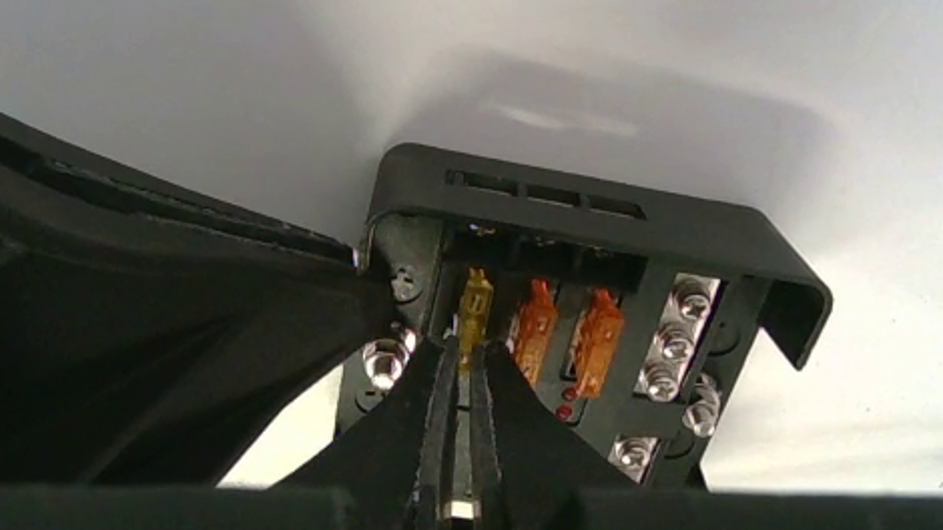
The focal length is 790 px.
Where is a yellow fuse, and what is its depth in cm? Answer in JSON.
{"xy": [478, 294], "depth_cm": 14.7}
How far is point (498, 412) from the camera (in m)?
0.103
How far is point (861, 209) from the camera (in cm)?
17.1
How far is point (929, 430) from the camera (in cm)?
20.2
